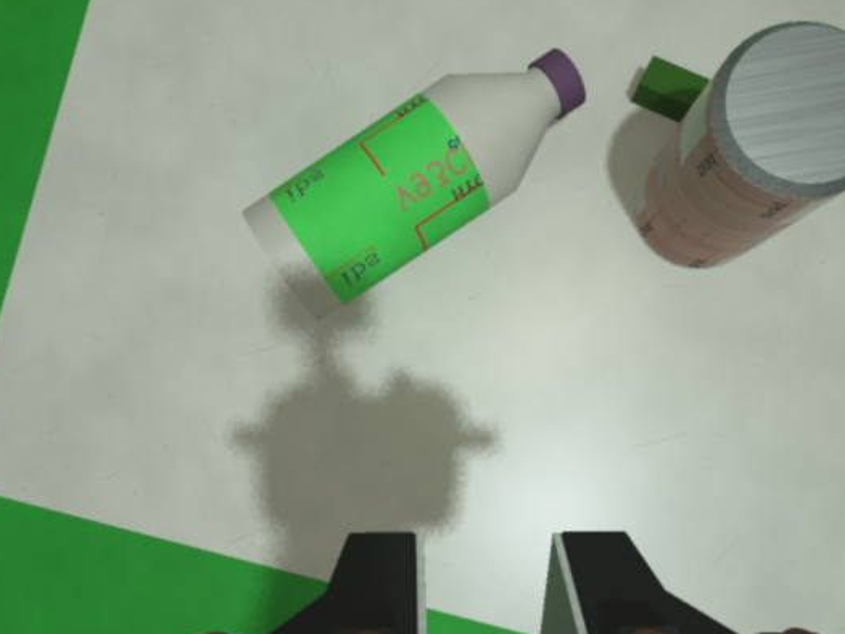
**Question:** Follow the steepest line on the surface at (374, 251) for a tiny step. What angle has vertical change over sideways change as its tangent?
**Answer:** 51 deg

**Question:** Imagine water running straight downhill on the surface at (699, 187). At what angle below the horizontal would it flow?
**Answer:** 90 deg

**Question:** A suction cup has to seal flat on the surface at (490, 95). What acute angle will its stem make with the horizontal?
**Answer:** 59 deg

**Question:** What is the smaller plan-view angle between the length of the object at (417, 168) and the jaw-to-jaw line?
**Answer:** 33 deg

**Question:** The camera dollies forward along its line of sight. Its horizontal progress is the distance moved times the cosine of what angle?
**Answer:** 81 deg

